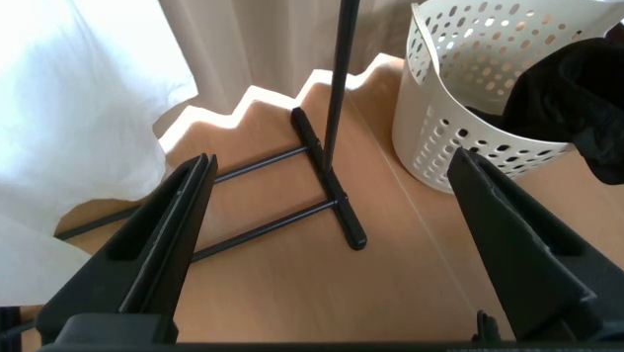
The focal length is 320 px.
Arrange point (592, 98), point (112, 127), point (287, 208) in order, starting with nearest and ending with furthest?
1. point (112, 127)
2. point (592, 98)
3. point (287, 208)

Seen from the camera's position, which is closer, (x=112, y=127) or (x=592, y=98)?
(x=112, y=127)

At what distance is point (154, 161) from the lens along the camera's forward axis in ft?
1.57

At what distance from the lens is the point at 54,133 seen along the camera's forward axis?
0.33 meters

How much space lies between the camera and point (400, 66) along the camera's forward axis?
39.47 inches

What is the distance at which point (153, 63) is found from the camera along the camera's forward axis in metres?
0.46

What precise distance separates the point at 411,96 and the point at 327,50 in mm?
342

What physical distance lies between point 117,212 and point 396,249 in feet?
2.19

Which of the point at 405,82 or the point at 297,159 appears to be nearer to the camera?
the point at 405,82

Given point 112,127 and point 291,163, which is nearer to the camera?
point 112,127

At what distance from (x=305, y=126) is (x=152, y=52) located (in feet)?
1.54

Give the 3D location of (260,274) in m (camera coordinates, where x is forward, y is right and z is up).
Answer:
(0.724, -0.114, -0.219)

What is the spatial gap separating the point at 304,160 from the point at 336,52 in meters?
0.42

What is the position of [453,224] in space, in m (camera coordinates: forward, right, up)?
(0.792, 0.346, -0.119)

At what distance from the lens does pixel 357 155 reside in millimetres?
871

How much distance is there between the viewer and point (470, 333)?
0.68 meters

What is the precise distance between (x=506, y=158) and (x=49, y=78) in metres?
0.67

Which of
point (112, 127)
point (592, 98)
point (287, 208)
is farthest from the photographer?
point (287, 208)

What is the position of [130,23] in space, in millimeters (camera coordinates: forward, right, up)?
(402, -225, 190)

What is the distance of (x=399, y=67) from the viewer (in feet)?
3.28

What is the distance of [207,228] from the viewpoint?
76.6cm

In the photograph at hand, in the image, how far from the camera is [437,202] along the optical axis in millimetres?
818

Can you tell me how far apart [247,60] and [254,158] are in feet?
0.82
